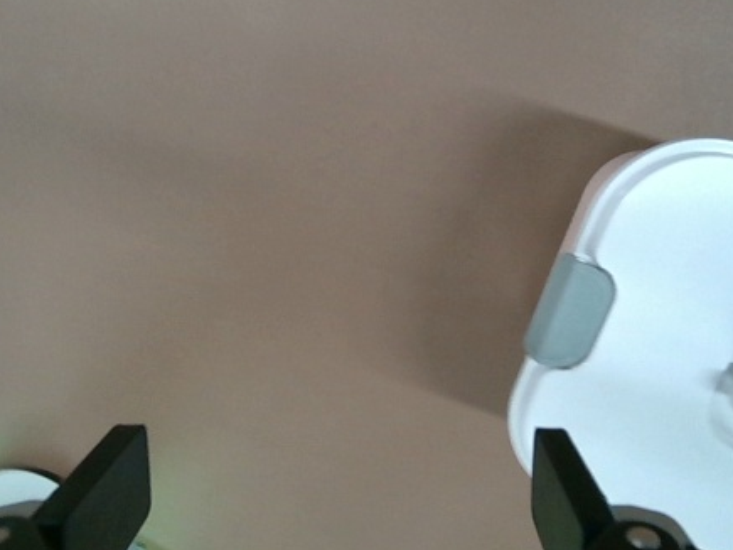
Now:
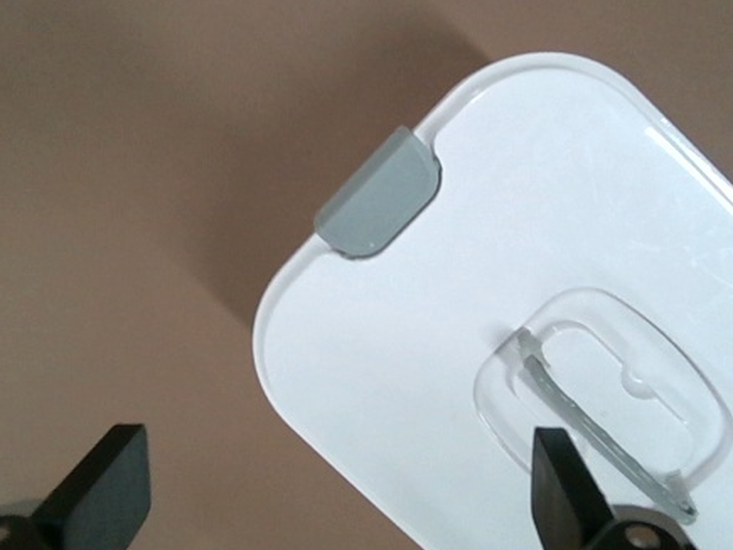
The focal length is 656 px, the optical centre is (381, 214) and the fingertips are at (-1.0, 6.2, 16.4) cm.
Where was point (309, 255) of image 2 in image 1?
[533, 376]
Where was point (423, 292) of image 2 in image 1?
[636, 369]
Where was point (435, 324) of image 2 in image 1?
[657, 389]
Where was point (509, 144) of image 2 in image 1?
[660, 234]
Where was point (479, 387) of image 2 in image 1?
[713, 421]
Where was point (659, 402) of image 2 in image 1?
out of view
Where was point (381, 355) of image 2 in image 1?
[623, 427]
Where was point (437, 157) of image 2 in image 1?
[603, 268]
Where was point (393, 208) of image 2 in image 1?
[586, 320]
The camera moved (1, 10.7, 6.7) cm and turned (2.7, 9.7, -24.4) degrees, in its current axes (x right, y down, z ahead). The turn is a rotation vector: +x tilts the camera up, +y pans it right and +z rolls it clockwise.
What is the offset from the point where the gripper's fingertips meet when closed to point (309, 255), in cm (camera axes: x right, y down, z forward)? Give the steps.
Match in image 1: (533, 376)
Lens distortion: small
Corrected for the turn = (533, 376) rotated by (-2.7, -9.7, 24.4) degrees = (338, 431)
Parallax in y = 431 - 255 = 176 px
Pixels from centre = 431 - 214 = 217 px
Depth = (focal length * move down - pixels from centre * move ahead) / parallax = (656 * 10.7 - 217 * 6.7) / 176 = (7019.2 - 1453.9) / 176 = 5565.3 / 176 = 31.6 cm
Right of the camera = (x - centre x) * depth / focal length = (309 - 381) * 31.6 / 656 = -3.5 cm
Down from the camera = (y - centre y) * depth / focal length = (255 - 214) * 31.6 / 656 = 2.0 cm
From the fingertips = (right, down, depth) - fingertips = (-3.5, 2.0, 31.6) - (-1.0, 6.2, 16.4) = (-2.5, -4.2, 15.2) cm
Between the fingers? no
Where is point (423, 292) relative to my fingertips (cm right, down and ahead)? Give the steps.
Match in image 1: (636, 369)
Lens distortion: small
Corrected for the turn = (636, 369) rotated by (-2.7, -9.7, 24.4) degrees = (432, 461)
Parallax in y = 461 - 292 = 169 px
Pixels from centre = 461 - 214 = 247 px
Depth = (focal length * move down - pixels from centre * move ahead) / parallax = (656 * 10.7 - 247 * 6.7) / 169 = (7019.2 - 1654.9) / 169 = 5364.3 / 169 = 31.7 cm
Right of the camera = (x - centre x) * depth / focal length = (423 - 381) * 31.7 / 656 = 2.0 cm
Down from the camera = (y - centre y) * depth / focal length = (292 - 214) * 31.7 / 656 = 3.8 cm
From the fingertips = (right, down, depth) - fingertips = (2.0, 3.8, 31.7) - (-1.0, 6.2, 16.4) = (3.0, -2.4, 15.3) cm
Between the fingers? no
